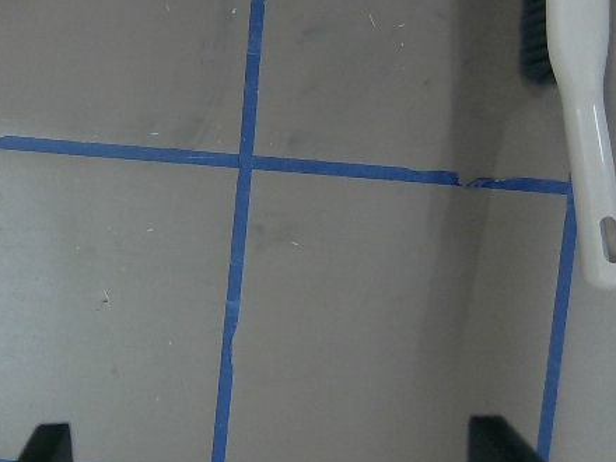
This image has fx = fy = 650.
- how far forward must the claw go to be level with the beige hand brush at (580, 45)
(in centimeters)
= 26.0
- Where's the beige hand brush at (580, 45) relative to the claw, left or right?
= right
